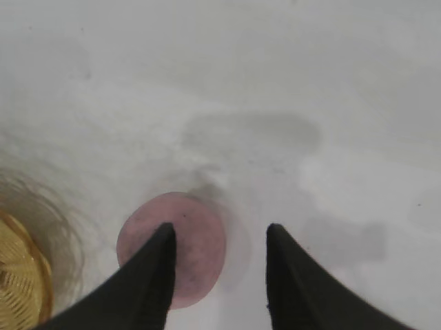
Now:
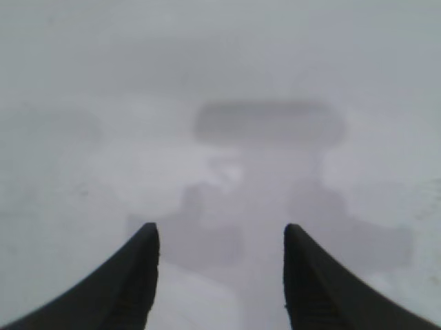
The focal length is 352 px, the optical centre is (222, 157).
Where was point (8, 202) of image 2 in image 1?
[188, 141]
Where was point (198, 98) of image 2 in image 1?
[417, 107]
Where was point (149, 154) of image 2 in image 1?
[347, 143]
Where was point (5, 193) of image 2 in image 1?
[188, 131]
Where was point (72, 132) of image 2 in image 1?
[276, 96]
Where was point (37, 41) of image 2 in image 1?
out of view
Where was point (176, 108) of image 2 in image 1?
[391, 109]
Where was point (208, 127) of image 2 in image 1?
[417, 138]
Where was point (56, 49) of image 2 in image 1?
[287, 11]
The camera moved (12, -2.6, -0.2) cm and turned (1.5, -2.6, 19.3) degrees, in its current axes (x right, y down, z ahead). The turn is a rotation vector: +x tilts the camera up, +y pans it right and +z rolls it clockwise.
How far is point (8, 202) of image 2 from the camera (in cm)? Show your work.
Same point in image 1: (188, 141)
Lens distortion: small
With the camera's turn undone = (188, 141) rotated by (-1.5, 2.6, -19.3) degrees = (202, 160)
Shift in x = 202 - 8 = 194 px
Pixels from centre = 202 - 222 = -20 px
Depth = (focal length * move right - pixels from centre * move ahead) / shift = (352 * 12 - (-20) * (-0.2)) / 194 = (4224 - 4) / 194 = 4220 / 194 = 21.8 cm
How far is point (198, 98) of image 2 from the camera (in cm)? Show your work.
Same point in image 1: (417, 107)
Lens distortion: small
With the camera's turn undone = (417, 107) rotated by (-1.5, 2.6, -19.3) degrees = (410, 50)
Shift in x = 410 - 198 = 212 px
Pixels from centre = 410 - 222 = 188 px
Depth = (focal length * move right - pixels from centre * move ahead) / shift = (352 * 12 - 188 * (-0.2)) / 212 = (4224 - (-37.6)) / 212 = 4261.6 / 212 = 20.1 cm
